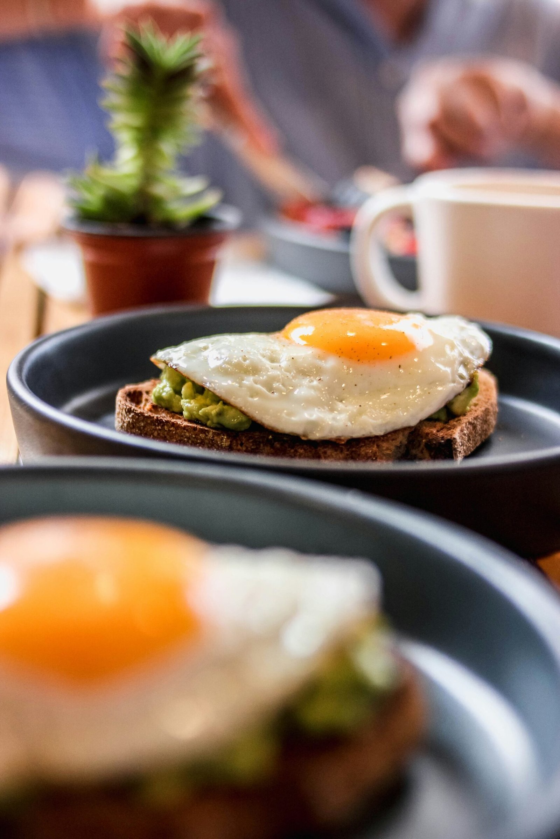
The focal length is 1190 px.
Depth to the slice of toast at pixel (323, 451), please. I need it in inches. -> Around 14.0 inches
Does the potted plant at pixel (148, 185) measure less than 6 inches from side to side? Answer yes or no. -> Yes
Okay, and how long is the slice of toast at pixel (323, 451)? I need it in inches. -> Around 4.6 inches
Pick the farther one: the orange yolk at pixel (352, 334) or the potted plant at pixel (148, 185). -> The potted plant
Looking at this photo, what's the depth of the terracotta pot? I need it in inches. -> Around 20.2 inches
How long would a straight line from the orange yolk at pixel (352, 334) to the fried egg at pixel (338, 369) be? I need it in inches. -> Around 0.6 inches
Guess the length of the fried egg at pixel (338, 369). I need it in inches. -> Around 4.0 inches
